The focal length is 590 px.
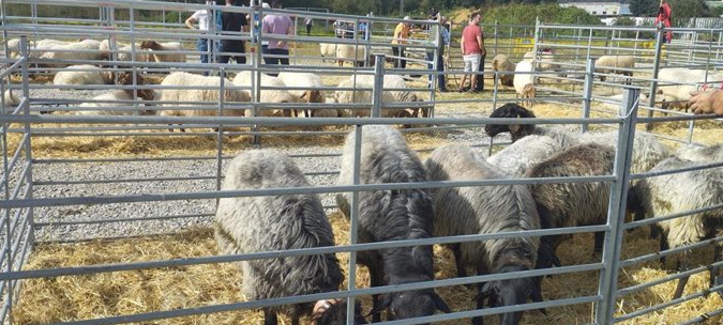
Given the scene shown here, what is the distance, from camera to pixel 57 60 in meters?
8.35

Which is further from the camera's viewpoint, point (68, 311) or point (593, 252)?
point (593, 252)

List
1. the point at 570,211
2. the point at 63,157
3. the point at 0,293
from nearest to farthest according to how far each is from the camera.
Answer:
1. the point at 0,293
2. the point at 570,211
3. the point at 63,157

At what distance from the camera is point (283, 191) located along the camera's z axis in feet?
8.69

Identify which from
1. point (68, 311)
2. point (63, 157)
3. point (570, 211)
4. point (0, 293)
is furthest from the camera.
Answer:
point (63, 157)

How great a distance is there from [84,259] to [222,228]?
153cm

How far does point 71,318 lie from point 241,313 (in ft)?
4.07

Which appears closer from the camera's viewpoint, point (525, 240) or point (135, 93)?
point (525, 240)

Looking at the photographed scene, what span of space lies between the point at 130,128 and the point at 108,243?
134 inches

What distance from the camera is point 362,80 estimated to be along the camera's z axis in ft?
41.2

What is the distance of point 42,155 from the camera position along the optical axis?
339 inches

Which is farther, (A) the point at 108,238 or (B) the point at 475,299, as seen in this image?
(A) the point at 108,238

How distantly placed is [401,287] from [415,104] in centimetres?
564

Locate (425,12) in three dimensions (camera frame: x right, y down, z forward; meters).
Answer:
(6.89, -16.13, 62.86)

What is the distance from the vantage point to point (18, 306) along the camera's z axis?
439 centimetres

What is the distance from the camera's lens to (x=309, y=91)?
37.8 ft

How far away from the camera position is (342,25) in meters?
26.1

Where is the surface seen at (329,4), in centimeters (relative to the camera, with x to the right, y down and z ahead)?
(-342, -1682, 6250)

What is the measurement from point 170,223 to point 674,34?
97.9 feet

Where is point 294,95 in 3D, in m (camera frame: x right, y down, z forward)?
(-1.31, -1.30, 11.44)

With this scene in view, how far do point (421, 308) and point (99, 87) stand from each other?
6.46m

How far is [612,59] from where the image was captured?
19318mm

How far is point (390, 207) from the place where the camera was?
464 cm
